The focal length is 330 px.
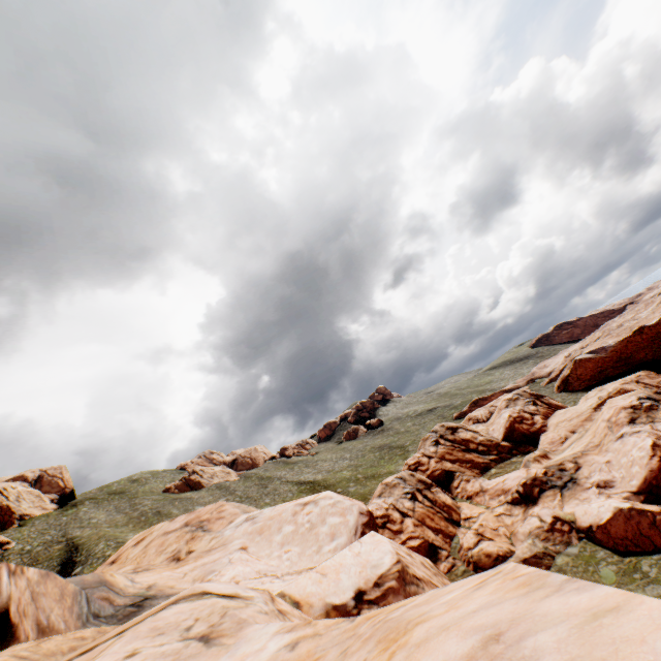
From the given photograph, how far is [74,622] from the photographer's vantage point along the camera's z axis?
33.9ft

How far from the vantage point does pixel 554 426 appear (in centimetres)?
4800

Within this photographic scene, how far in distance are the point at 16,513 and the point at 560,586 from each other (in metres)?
103

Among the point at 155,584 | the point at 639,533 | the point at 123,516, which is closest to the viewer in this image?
the point at 155,584

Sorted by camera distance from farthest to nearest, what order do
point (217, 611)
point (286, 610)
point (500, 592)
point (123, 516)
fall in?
point (123, 516), point (286, 610), point (217, 611), point (500, 592)

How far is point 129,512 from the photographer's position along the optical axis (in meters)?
71.2

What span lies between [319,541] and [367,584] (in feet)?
21.9

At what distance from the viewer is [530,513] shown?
109 ft

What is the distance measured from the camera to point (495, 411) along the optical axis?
203ft

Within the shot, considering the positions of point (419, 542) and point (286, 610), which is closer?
point (286, 610)

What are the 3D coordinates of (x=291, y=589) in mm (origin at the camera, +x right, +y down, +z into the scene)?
(-1209, 8079, 10320)

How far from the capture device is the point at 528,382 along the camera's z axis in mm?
79438

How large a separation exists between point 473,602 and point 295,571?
13.2 meters

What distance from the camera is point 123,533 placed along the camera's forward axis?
196ft

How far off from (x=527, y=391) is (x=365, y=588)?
199 feet

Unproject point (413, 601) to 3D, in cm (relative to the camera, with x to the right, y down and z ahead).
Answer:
(106, 347, 423)

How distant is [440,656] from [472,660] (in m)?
0.41

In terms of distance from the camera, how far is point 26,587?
936 centimetres

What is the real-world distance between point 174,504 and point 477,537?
6597cm

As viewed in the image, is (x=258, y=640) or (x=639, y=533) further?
(x=639, y=533)

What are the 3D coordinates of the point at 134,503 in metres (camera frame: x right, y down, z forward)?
(-45.23, 39.98, 76.38)

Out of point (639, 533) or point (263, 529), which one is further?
point (639, 533)

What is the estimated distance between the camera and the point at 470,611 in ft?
9.20
